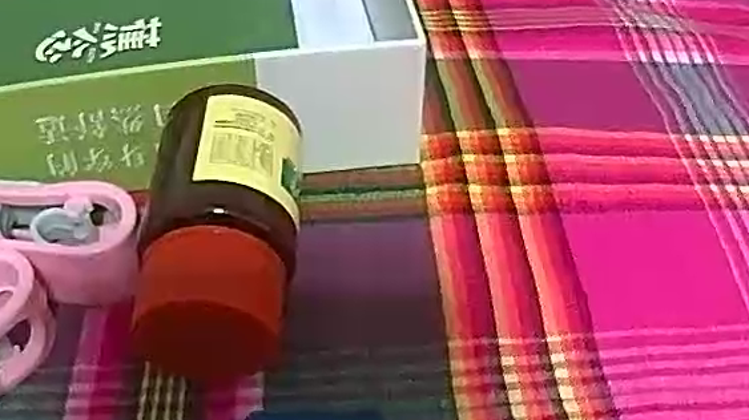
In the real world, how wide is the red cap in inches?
Around 1.0 in across.
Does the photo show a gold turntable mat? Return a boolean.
False
